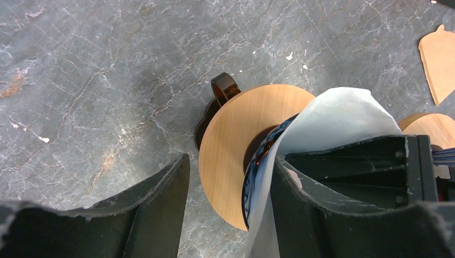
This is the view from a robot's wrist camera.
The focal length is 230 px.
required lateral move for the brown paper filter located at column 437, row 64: Right
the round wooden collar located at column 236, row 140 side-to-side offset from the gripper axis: Right: 0.6 cm
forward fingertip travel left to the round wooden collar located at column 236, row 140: 2.3 cm
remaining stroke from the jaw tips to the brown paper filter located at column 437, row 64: 22.2 cm
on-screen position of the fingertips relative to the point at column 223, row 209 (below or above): Above
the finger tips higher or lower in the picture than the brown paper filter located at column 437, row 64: Lower
